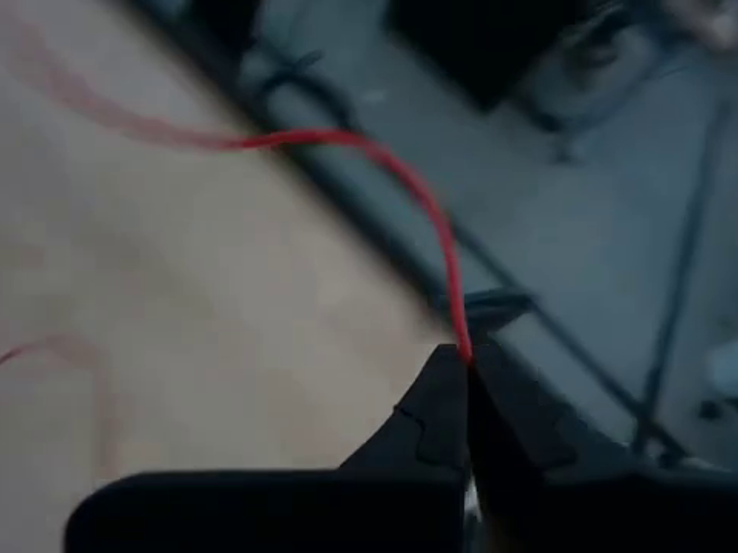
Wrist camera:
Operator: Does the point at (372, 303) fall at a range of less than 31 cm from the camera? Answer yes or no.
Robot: No
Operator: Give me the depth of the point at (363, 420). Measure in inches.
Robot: 13.6 in
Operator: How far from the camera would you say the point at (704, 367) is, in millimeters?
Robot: 1902 mm
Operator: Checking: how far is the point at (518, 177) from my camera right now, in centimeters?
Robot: 197.1 cm
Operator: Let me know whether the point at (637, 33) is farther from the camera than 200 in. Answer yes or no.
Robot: No
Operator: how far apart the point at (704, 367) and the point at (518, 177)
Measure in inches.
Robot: 43.0 in
